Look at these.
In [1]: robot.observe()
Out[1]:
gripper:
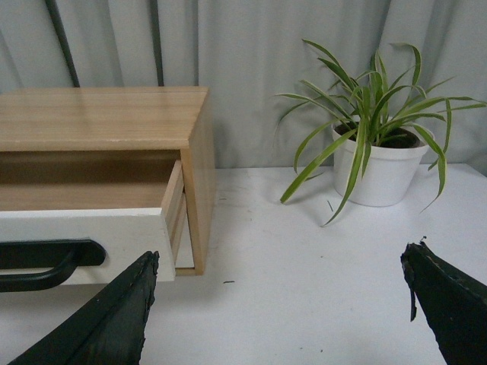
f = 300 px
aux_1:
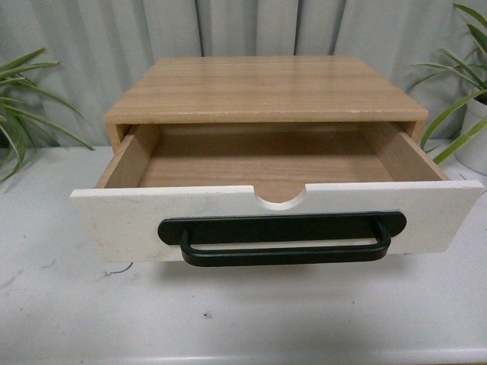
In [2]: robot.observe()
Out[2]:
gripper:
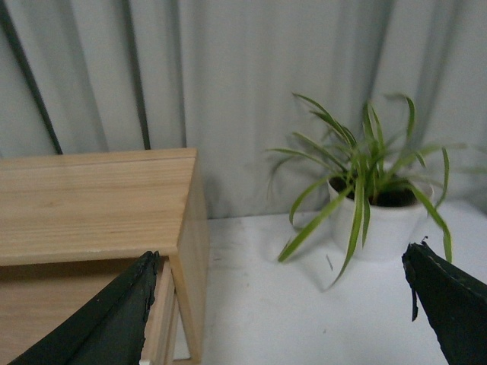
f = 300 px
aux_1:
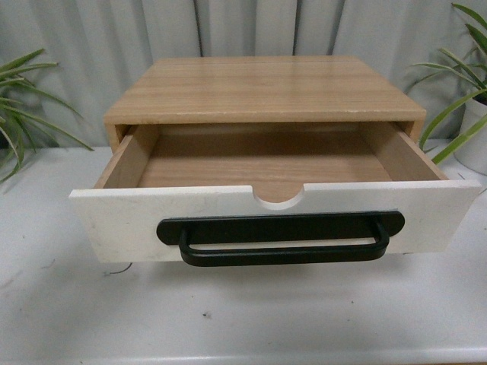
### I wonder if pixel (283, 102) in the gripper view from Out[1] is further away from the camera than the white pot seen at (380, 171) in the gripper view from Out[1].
yep

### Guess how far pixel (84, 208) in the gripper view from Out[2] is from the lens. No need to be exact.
roughly 36 cm

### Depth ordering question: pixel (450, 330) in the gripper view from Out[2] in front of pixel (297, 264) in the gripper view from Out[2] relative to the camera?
yep

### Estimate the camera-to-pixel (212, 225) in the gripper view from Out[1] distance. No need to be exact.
roughly 53 cm

